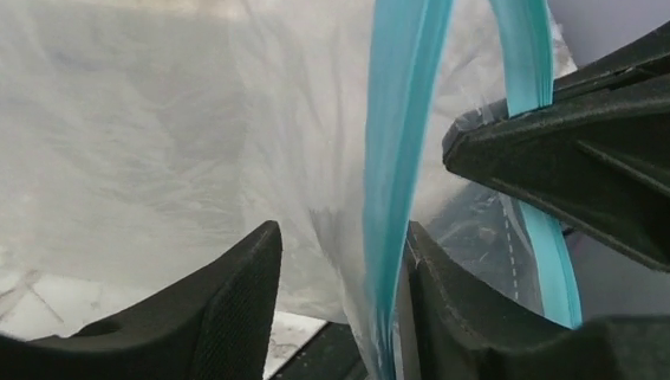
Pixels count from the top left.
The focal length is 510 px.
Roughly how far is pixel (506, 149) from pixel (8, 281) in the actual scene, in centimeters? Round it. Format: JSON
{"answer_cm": 30}
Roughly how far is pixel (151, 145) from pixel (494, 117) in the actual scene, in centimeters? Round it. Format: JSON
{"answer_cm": 27}
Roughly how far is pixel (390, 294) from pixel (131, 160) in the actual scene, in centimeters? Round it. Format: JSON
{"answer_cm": 27}
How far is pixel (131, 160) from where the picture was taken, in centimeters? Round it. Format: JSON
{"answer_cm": 36}
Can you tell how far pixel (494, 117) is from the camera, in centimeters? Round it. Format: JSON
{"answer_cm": 15}
